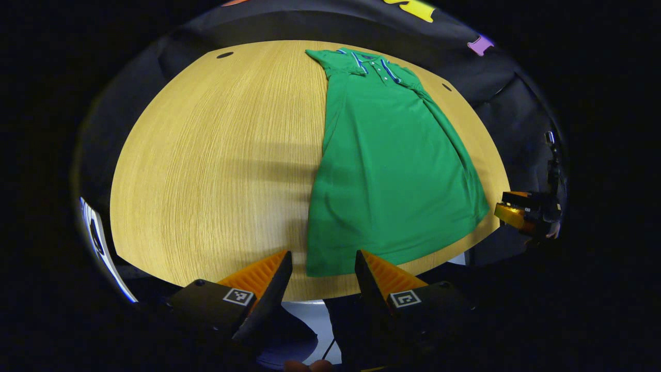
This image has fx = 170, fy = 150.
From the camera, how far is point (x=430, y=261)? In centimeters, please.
19.2 cm
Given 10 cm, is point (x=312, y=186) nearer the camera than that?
no
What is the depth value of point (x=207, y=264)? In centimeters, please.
12.9 cm
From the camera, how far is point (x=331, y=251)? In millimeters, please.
164 mm
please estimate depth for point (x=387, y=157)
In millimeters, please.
212 mm
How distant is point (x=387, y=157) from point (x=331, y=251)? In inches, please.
6.0 in
